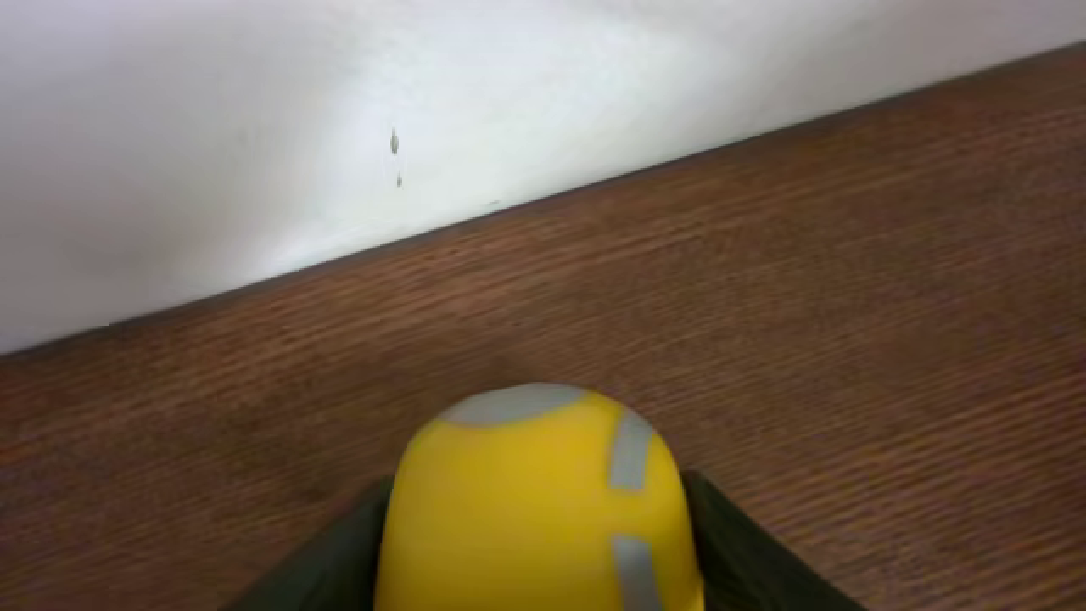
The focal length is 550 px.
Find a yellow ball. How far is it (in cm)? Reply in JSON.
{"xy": [537, 525], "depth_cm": 7.3}
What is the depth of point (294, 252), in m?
0.149
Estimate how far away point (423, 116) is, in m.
0.124
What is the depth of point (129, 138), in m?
0.107
